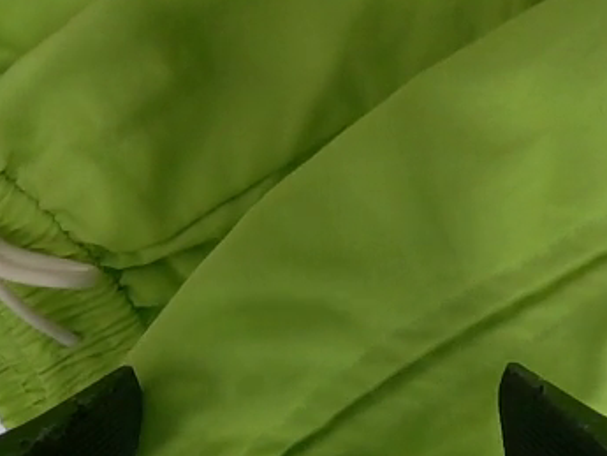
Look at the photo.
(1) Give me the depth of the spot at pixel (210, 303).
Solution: 159 mm.
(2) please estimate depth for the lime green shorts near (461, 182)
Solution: 159 mm.
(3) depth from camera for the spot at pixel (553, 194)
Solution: 161 mm.
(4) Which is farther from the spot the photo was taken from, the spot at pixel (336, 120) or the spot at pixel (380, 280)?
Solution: The spot at pixel (336, 120).
